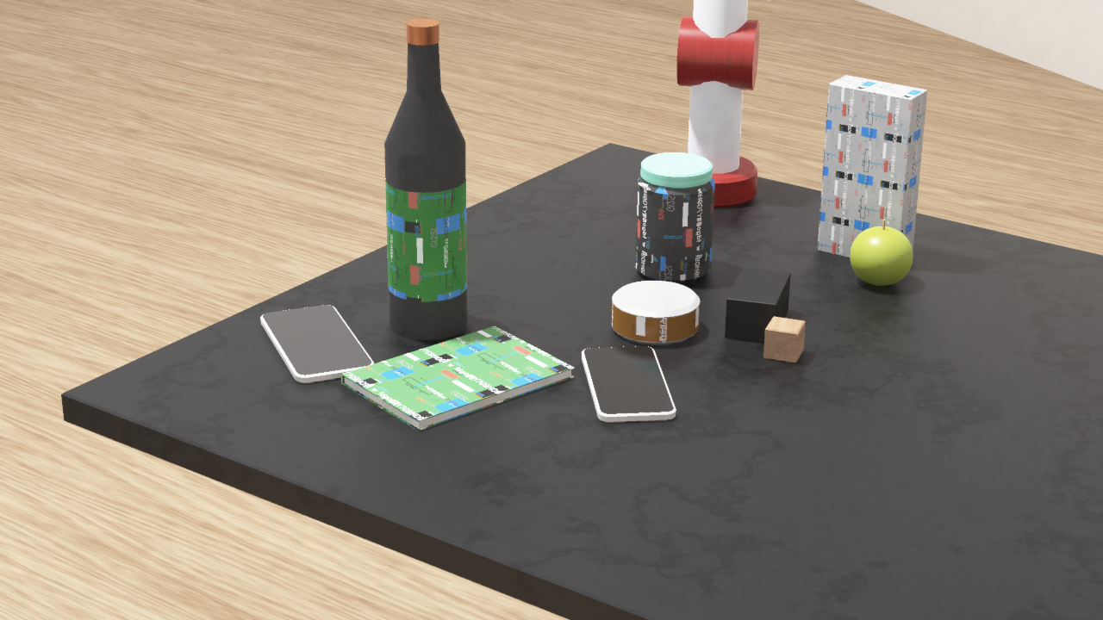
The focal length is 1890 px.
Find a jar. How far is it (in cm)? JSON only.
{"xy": [675, 217], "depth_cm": 191.2}
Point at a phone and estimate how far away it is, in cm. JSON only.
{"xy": [627, 384], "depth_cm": 170.8}
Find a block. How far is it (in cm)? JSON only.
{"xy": [756, 303], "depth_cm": 180.0}
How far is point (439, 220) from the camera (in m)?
1.77
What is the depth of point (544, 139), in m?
4.44
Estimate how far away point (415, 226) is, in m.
1.77
